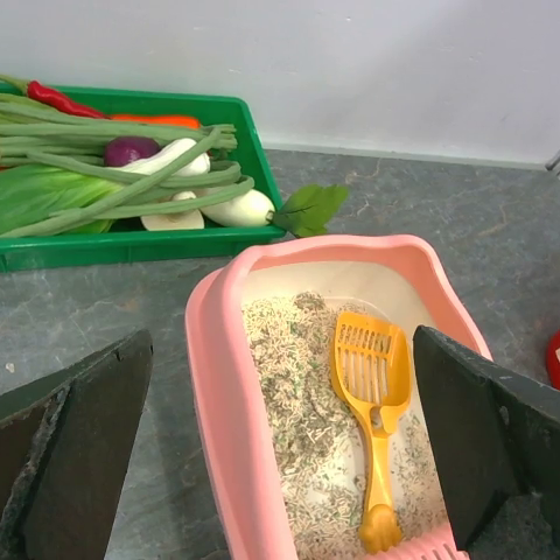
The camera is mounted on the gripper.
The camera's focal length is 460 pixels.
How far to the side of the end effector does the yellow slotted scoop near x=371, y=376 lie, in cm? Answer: Right 10.1 cm
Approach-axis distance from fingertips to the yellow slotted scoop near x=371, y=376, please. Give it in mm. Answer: 178 mm
